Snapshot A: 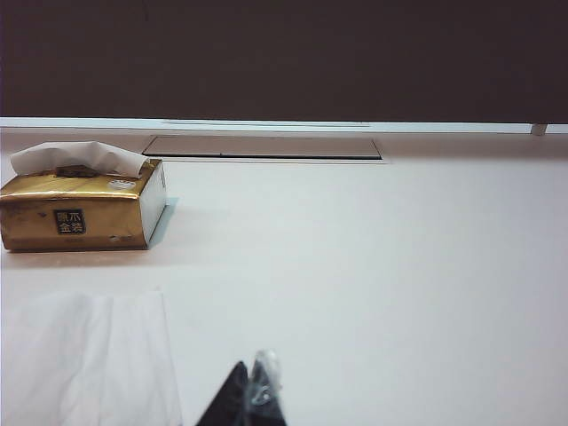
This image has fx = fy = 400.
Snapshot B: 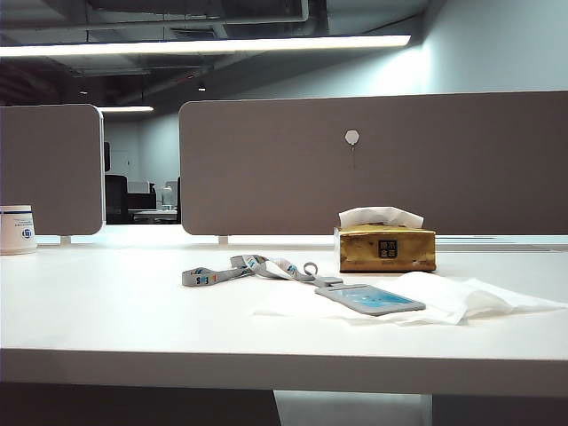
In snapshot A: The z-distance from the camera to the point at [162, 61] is 26 inches.
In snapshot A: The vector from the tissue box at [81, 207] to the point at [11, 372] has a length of 6 inches.
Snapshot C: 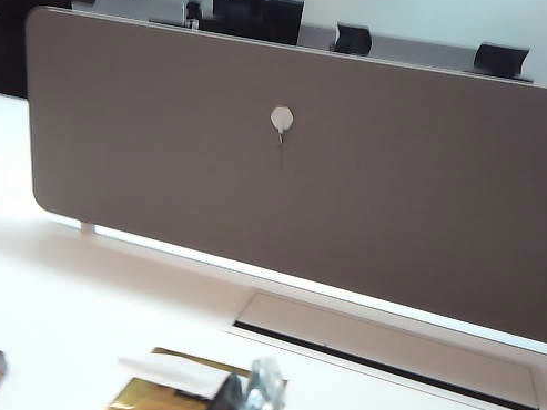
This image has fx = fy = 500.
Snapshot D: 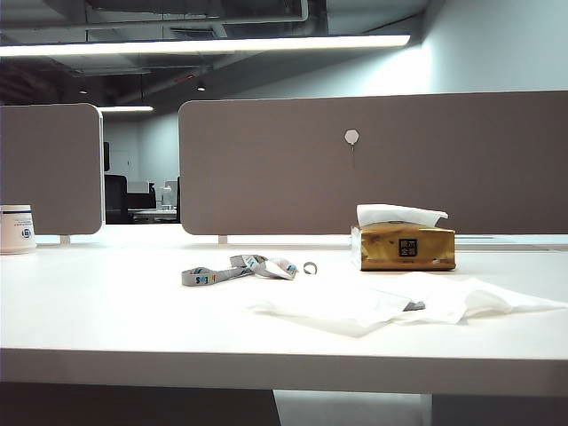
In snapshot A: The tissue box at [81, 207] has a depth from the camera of 15 inches.
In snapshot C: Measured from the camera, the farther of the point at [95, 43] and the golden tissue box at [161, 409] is the point at [95, 43].
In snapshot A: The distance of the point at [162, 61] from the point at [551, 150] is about 26 inches.
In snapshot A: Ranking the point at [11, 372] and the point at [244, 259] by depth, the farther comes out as the point at [244, 259].
